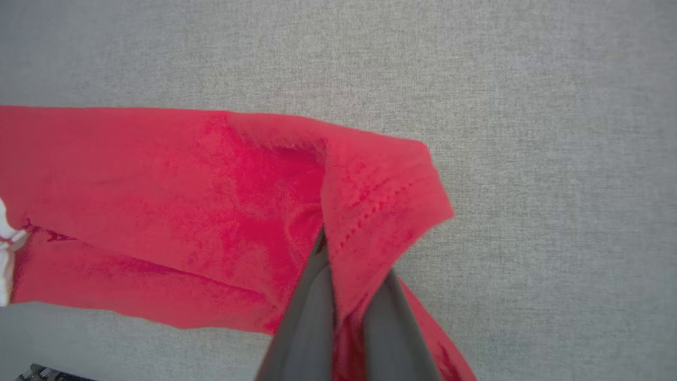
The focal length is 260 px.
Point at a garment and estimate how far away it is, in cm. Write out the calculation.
Pixel: (158, 186)
Edge pixels: (190, 328), (236, 112)
Span in the image = sqrt((236 - 190)^2 + (328 - 112)^2) = 221 px
Physical span: about 13.8 cm
Depth = focal length * physical span / span in the image = 260 * 13.8 / 221 = 16.2 cm
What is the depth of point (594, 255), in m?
0.13
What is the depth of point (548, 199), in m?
0.14
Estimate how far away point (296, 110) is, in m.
0.16
